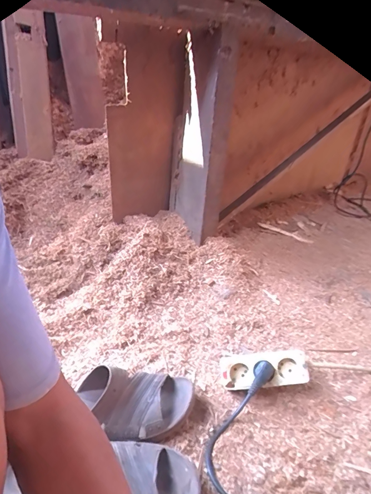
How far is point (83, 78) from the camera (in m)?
1.218
